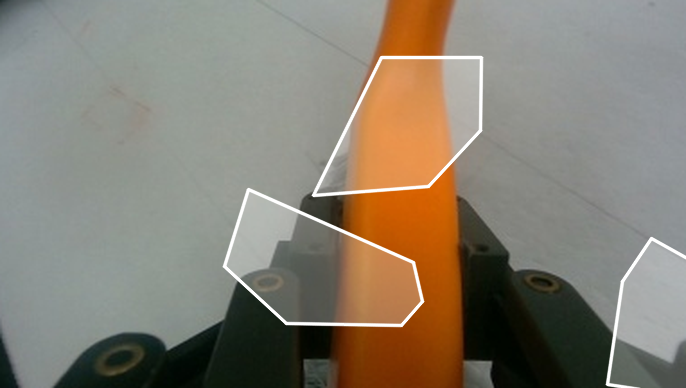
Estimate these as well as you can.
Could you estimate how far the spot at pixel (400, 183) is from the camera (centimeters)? Around 8.2 cm.
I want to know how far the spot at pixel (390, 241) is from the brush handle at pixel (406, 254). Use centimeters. 0.4 cm or so.
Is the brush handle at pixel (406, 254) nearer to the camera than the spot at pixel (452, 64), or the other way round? That would be the brush handle at pixel (406, 254).
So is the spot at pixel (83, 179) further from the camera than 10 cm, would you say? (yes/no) Yes.
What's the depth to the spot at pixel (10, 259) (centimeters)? Approximately 19.3 cm.
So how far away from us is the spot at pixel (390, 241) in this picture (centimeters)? Somewhere near 7.7 cm.
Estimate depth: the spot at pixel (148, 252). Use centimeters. 17.0 cm or so.
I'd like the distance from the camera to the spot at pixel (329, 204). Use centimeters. About 9.8 cm.
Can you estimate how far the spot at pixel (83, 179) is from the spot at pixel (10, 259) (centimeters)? It comes to 5.2 cm.
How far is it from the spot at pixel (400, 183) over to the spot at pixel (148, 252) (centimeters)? They're about 13.4 cm apart.
